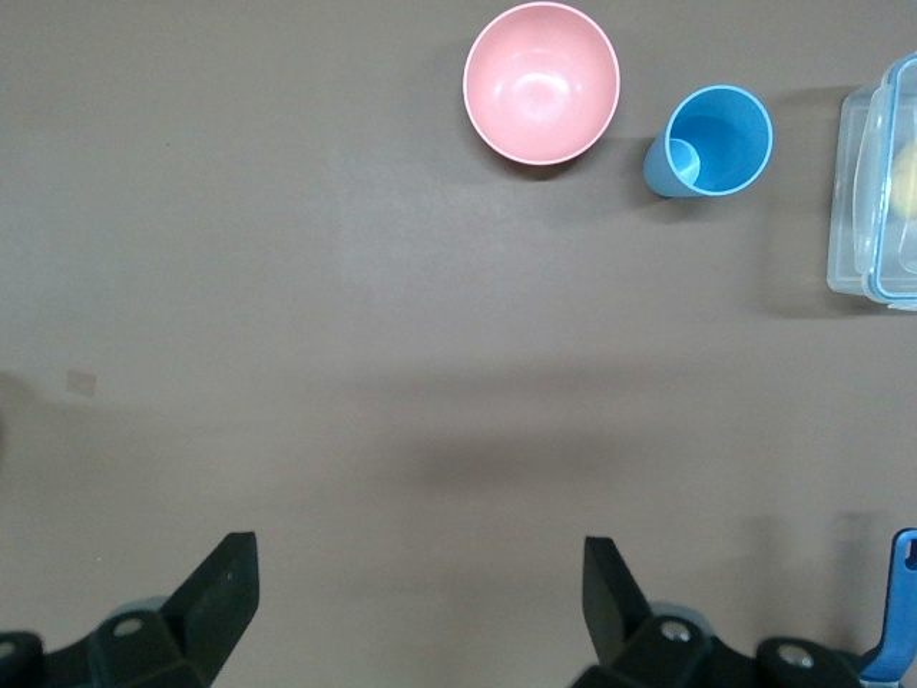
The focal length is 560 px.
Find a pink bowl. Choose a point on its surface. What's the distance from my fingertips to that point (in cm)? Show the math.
Where the fingertips would meet: pixel (425, 548), depth ≈ 16.4 cm
Pink bowl: pixel (542, 78), depth ≈ 51.2 cm
Forward = object depth − fingertip depth = 51.2 − 16.4 = 34.8 cm
Right of the fingertips ≈ 8.5 cm
Down from the fingertips ≈ -30.9 cm
Straight-line distance = √(forward² + right² + down²) = √(34.8² + 8.5² + (-30.9)²) = 47.3 cm
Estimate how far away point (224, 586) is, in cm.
12.8
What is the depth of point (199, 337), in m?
0.562
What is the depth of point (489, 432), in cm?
56.6
